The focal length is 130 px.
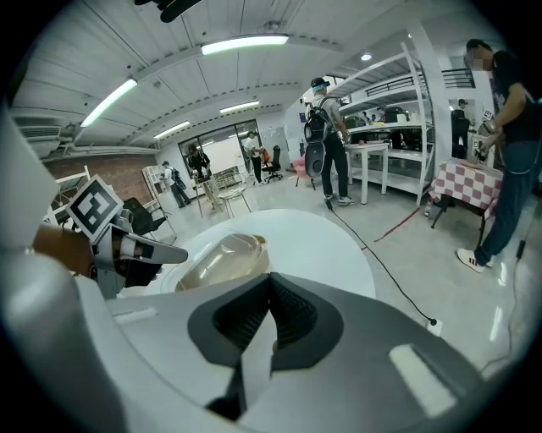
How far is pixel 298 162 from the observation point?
2.648m

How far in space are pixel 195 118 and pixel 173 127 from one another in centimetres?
86.2

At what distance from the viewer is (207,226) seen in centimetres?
217.7

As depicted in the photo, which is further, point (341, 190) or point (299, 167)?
point (299, 167)

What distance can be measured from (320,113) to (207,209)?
122.04 inches

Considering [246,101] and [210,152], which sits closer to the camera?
[246,101]

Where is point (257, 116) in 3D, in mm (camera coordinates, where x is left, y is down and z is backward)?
(530, -3639, -4298)

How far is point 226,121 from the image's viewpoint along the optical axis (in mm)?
4090

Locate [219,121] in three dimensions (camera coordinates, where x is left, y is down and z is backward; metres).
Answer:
(1.928, -3.316, -4.025)

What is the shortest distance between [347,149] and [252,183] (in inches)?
131.92

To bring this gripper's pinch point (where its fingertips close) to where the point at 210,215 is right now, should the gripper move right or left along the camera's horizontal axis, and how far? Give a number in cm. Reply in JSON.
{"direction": "left", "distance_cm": 133.5}

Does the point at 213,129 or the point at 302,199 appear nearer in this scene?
the point at 302,199

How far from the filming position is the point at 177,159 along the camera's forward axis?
13.338 feet

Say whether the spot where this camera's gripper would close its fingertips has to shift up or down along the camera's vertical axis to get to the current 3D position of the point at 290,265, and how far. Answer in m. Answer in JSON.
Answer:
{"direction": "down", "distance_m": 0.057}

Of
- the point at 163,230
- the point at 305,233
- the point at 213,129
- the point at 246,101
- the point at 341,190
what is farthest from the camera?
the point at 213,129

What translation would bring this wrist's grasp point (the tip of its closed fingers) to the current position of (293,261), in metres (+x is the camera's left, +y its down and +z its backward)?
(-0.051, 0.051, -0.140)

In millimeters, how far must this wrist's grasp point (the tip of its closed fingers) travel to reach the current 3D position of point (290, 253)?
175

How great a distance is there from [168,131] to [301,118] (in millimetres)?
4690

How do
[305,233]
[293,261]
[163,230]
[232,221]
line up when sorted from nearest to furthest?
[293,261]
[305,233]
[232,221]
[163,230]

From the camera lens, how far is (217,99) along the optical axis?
2623 millimetres

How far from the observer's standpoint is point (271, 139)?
452.2 cm

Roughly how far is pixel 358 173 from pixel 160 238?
4.252 meters

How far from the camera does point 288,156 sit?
486.2 cm

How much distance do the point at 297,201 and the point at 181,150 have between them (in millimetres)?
4795

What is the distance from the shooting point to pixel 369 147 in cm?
124.7

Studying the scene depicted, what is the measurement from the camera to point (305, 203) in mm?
2010

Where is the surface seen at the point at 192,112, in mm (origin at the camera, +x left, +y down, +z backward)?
(2297, -2840, -2843)
